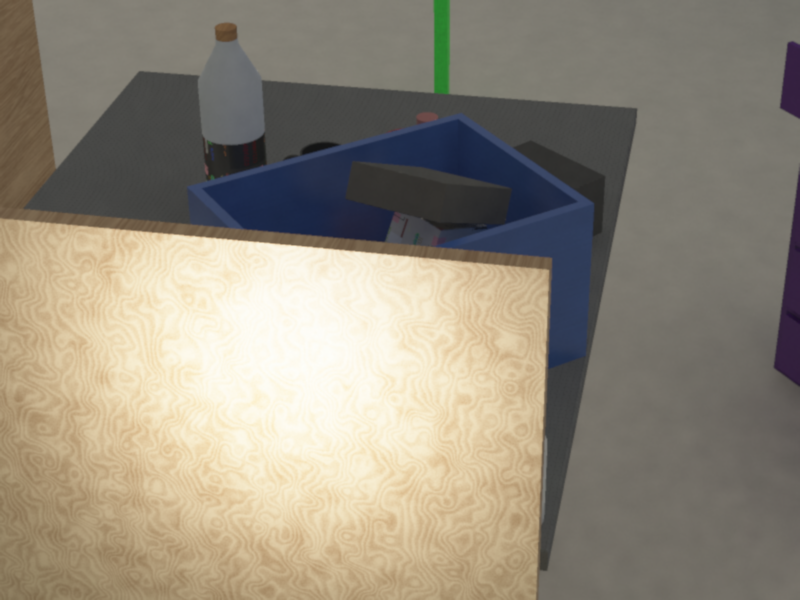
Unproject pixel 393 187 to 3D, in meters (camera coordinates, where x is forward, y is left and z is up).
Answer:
(1.929, 0.008, 0.133)

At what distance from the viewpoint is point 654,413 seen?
10.226 ft

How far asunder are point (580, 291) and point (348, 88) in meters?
0.898

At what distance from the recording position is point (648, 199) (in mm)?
3847

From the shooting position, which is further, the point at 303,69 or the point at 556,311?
the point at 303,69

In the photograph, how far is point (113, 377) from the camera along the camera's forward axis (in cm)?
150.8

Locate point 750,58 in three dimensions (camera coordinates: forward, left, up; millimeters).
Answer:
(4540, -975, 672)

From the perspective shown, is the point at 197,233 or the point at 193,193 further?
the point at 193,193

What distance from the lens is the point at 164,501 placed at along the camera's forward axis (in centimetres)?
157.5

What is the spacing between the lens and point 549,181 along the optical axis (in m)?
2.014

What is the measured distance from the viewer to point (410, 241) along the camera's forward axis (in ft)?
6.695

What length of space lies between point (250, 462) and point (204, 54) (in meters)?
3.229

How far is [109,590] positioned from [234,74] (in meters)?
0.827

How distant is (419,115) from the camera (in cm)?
227.0

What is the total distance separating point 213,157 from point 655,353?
1.312m

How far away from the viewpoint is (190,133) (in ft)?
8.681

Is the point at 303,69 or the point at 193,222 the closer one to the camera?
the point at 193,222
